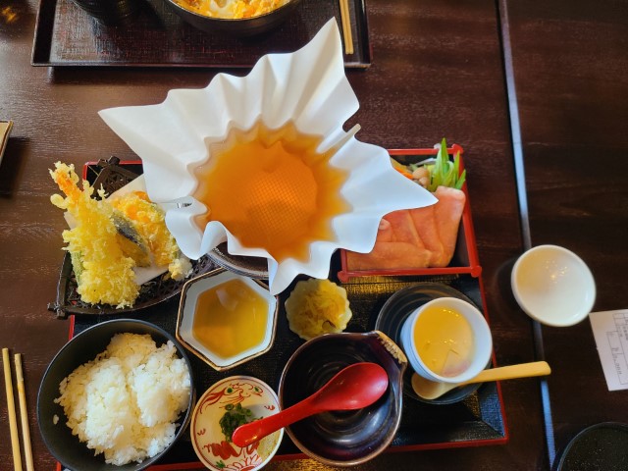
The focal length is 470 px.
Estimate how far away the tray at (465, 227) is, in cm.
52.4
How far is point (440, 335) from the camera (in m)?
0.43
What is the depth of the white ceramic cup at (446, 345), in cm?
46.7
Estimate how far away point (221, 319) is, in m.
0.46
